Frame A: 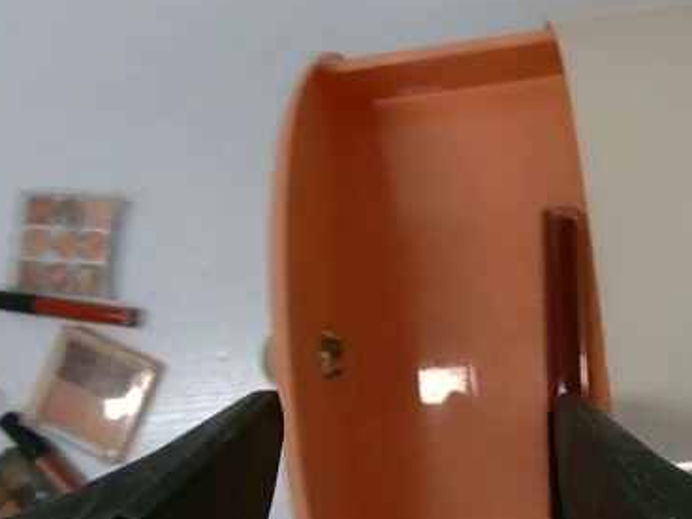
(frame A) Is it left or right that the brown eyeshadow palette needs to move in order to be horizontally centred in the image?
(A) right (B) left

(A)

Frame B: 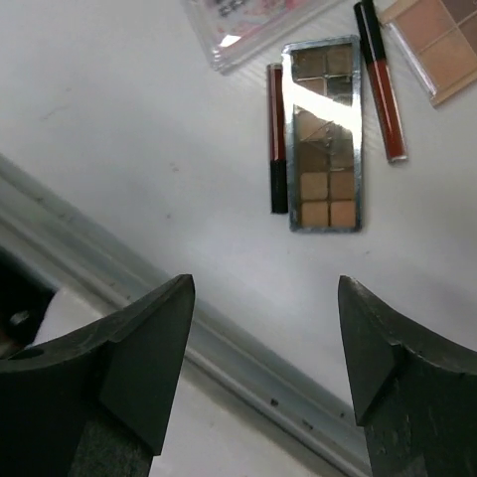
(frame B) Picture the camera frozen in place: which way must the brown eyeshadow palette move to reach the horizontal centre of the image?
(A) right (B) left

(B)

